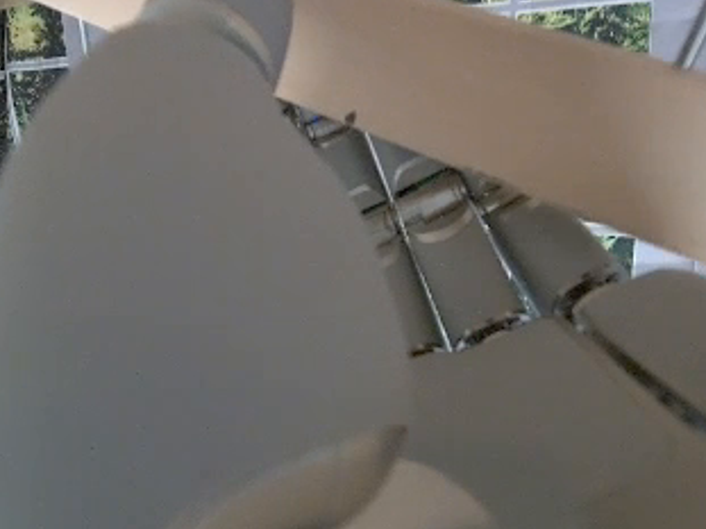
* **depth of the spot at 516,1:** 47.8 cm
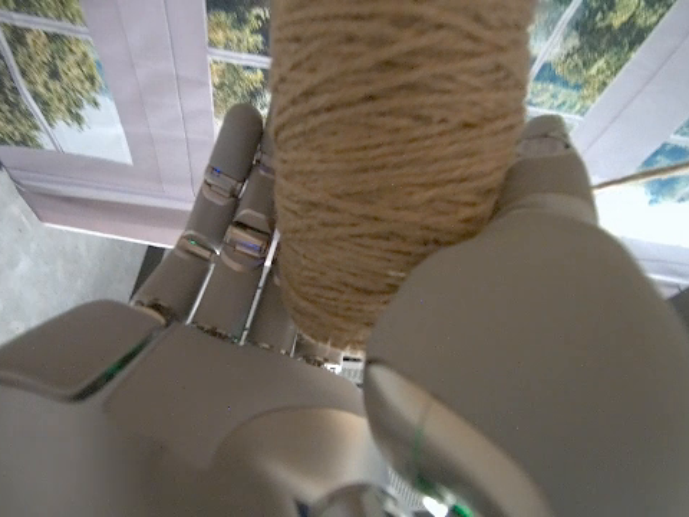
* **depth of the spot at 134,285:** 128.2 cm
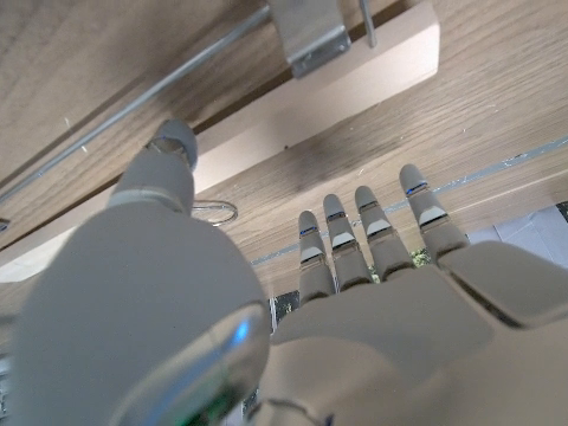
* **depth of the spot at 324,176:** 21.4 cm
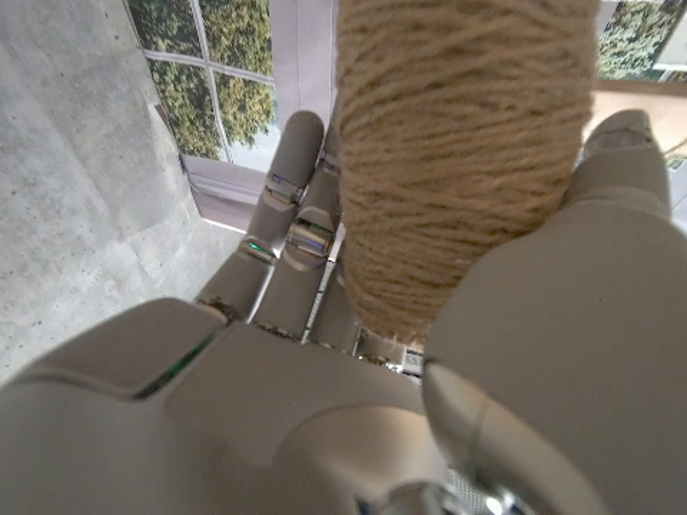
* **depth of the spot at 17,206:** 53.9 cm
